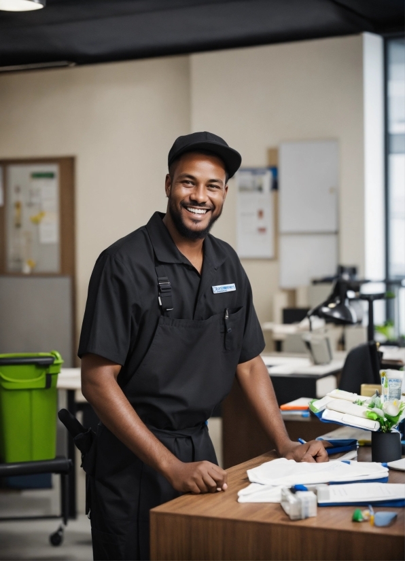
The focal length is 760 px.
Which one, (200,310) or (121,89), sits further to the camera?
(121,89)

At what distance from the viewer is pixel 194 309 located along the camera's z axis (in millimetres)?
2033

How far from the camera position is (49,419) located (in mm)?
3750

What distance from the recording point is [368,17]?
5801 mm

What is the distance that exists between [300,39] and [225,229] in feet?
5.60

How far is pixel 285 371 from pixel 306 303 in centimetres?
248

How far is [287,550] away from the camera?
1.46m

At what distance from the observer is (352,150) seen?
244 inches

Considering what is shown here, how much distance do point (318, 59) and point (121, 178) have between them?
6.93ft

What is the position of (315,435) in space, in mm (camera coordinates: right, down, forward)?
(468, 643, 3133)

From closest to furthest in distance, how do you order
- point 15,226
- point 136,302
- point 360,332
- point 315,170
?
point 136,302 < point 360,332 < point 315,170 < point 15,226

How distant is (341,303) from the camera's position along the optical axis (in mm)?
3186

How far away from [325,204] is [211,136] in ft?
14.3

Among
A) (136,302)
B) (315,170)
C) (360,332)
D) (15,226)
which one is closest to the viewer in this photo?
(136,302)

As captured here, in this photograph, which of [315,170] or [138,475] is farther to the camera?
[315,170]

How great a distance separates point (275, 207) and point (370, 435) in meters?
4.26

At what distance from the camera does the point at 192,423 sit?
6.57 feet

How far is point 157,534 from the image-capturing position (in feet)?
5.14

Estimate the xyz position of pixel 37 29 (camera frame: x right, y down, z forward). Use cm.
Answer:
(-127, -192, 579)

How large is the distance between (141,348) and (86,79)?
18.8 ft

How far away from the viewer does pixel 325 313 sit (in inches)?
124

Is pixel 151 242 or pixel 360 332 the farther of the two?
pixel 360 332

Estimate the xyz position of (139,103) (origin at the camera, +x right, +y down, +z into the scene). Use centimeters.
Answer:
(-59, -165, 707)
